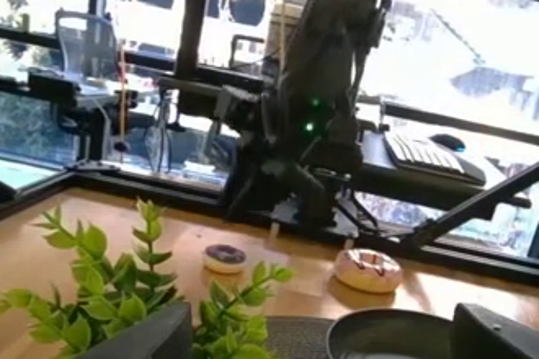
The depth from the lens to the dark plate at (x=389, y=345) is 49.4 centimeters.
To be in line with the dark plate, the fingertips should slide 9.2 centimeters to the right.
